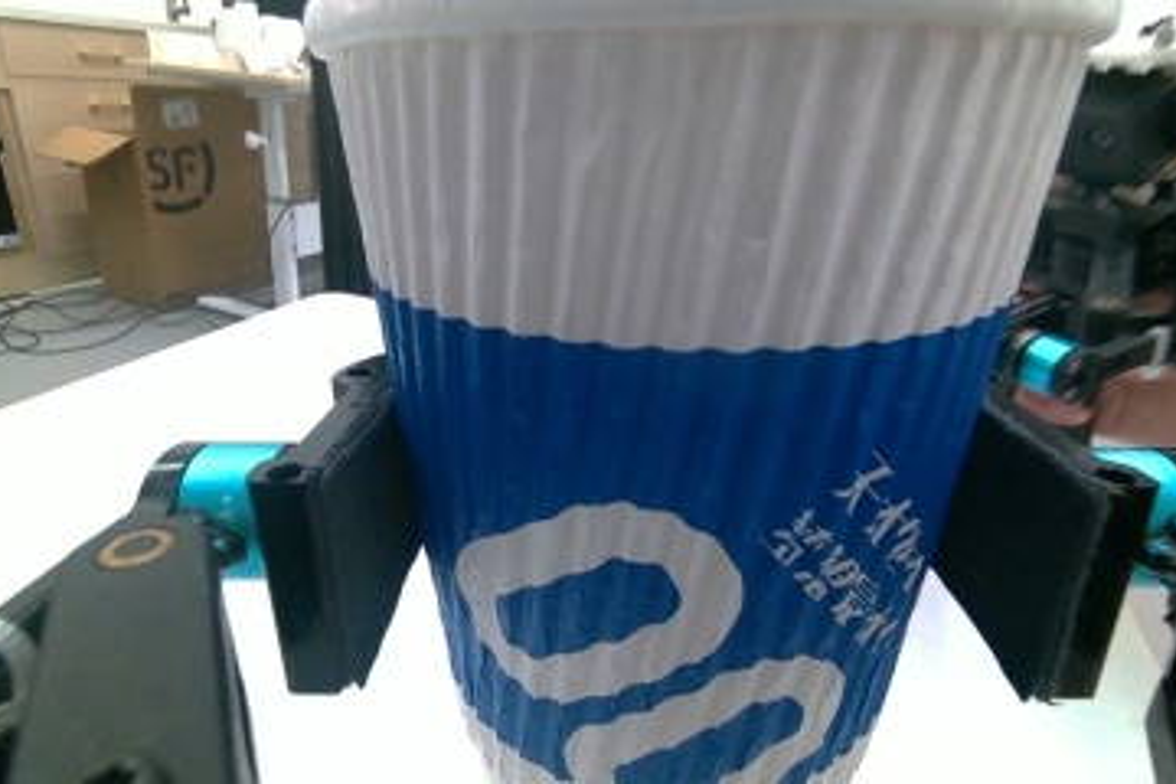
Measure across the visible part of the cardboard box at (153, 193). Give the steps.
True size ≈ 63.5 cm
Endpoints: (141, 86), (167, 303)
Apparent size = √((167 − 141)² + (303 − 86)²) = 219 px
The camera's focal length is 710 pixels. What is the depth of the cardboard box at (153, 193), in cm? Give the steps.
Depth = focal length × true size / apparent size = 710 × 63.5 / 219 = 205.9 cm
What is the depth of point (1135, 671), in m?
0.266
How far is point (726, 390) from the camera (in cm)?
5.9
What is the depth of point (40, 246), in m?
2.271
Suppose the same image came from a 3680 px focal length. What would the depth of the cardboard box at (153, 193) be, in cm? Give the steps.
Depth = focal length × true size / apparent size = 3680 × 63.5 / 219 = 1067.0 cm
